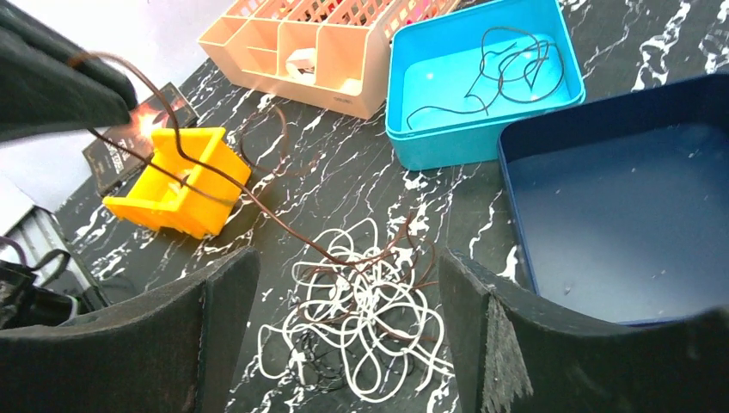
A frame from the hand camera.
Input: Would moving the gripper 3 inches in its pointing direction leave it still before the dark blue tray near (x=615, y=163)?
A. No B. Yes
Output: B. Yes
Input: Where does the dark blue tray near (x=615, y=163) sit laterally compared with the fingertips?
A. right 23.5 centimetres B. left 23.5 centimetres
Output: A. right 23.5 centimetres
